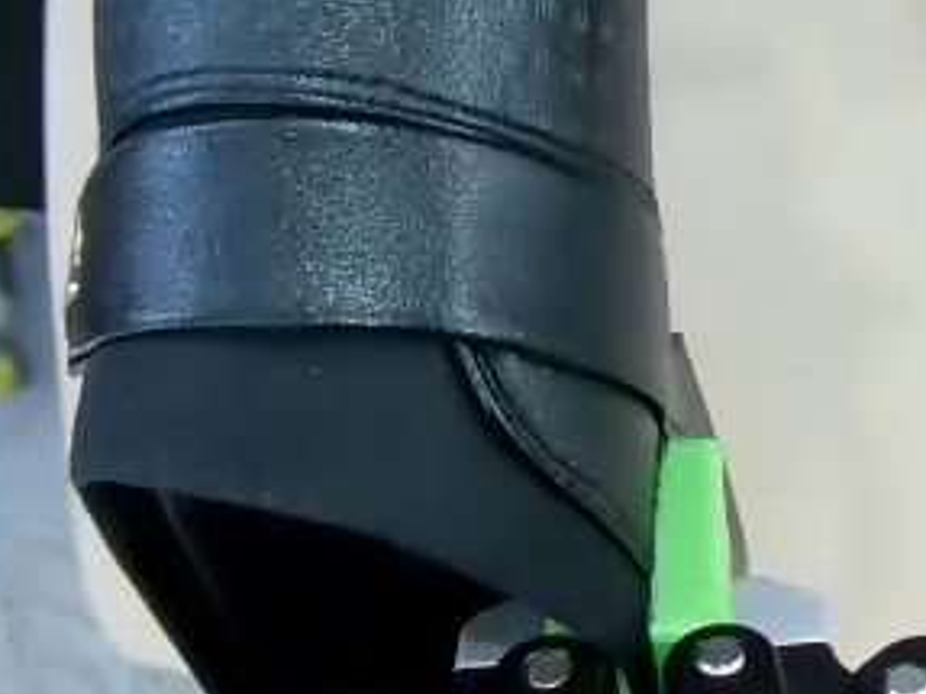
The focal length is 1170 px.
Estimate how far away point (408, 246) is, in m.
0.105
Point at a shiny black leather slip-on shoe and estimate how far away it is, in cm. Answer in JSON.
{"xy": [369, 321], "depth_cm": 10.2}
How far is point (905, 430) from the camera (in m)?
0.422
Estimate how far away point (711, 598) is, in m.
0.116
